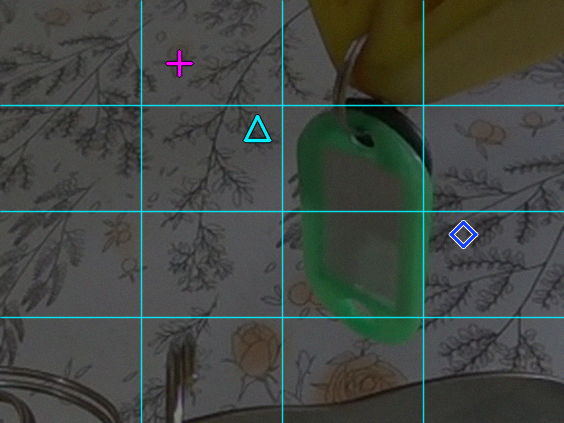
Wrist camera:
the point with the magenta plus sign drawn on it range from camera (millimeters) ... 337
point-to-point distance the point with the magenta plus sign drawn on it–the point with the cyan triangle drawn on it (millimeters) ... 52
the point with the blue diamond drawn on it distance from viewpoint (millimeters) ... 287
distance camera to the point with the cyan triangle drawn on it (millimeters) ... 316
